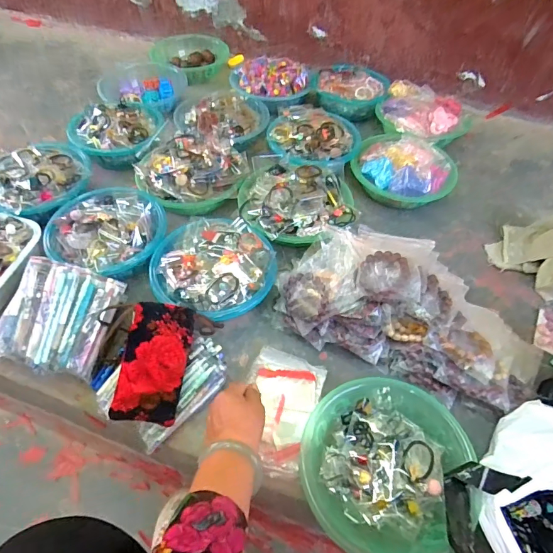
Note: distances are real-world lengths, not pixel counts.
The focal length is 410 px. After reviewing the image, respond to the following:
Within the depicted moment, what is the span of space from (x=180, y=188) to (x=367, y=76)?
27.75 inches

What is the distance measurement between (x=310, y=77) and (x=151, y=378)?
954 mm

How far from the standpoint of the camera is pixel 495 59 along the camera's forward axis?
116.3cm

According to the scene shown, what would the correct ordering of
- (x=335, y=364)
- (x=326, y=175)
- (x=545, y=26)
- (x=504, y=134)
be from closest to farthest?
(x=335, y=364), (x=326, y=175), (x=545, y=26), (x=504, y=134)

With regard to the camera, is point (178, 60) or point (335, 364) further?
point (178, 60)

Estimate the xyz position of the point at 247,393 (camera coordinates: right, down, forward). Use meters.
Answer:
(-0.038, 0.152, 0.528)

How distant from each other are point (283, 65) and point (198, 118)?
33.7 cm

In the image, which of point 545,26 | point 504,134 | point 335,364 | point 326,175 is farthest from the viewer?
point 504,134

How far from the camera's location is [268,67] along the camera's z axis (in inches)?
45.32

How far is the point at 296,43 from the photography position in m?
1.304

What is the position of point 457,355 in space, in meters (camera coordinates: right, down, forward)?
(0.283, 0.124, 0.635)

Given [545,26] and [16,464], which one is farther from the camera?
[545,26]

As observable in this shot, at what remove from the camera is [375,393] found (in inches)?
24.65

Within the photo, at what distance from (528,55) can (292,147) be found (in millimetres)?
759

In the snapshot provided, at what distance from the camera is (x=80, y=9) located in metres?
1.536

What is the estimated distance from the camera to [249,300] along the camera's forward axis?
72.3cm

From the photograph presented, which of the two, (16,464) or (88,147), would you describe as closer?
(16,464)

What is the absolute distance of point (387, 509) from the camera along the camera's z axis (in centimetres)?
56.1

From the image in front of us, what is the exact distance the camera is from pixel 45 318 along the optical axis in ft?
2.052

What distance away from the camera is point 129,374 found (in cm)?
59.8

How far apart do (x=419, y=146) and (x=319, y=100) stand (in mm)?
346

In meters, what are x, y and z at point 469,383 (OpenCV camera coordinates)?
(0.308, 0.170, 0.648)

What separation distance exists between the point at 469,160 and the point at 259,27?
77.2cm
